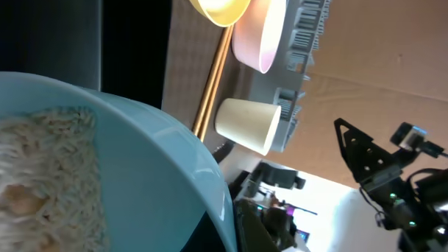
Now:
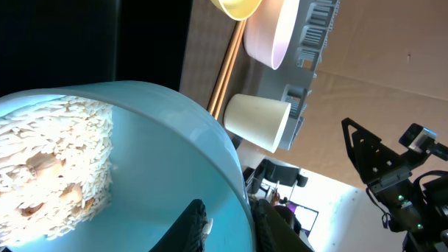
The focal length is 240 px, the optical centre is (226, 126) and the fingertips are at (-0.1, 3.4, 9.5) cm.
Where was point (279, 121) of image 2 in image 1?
[268, 124]
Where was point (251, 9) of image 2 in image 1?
[237, 15]
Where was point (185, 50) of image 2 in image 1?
[167, 55]
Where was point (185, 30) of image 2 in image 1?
[165, 38]
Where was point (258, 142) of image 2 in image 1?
[250, 145]
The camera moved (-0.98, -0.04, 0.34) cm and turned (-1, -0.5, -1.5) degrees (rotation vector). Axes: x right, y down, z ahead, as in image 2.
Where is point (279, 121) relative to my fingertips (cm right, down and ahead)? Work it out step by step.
Same point in image 1: (268, 124)
Lens distortion: small
Without the rotation = (268, 124) rotated by (1, 0.5, 1.5) degrees = (270, 121)
Parallax in x = 270 - 279 = -9 px, too small to triangulate
Depth ≈ 31.5 cm
Right of the camera = (x - centre x) · depth / focal length = (279 - 226) · 31.5 / 240 = 7.0 cm
Down from the camera = (y - centre y) · depth / focal length = (121 - 126) · 31.5 / 240 = -0.7 cm
Offset = (right, down, depth) - fingertips = (7.0, -0.7, 31.5) - (-0.1, 3.4, 9.5) = (7.1, -4.1, 22.0) cm
Between the fingers? no
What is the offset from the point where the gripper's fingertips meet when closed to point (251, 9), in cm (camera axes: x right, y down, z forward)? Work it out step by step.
Same point in image 1: (237, 15)
Lens distortion: small
Without the rotation = (237, 15) rotated by (1, 0.5, 1.5) degrees = (242, 10)
Parallax in x = 242 - 251 = -9 px, too small to triangulate
Depth ≈ 26.5 cm
Right of the camera ≈ 2.9 cm
Down from the camera ≈ -13.0 cm
Offset = (right, down, depth) - fingertips = (2.9, -13.0, 26.5) - (-0.1, 3.4, 9.5) = (3.0, -16.4, 17.0) cm
Between the fingers? no
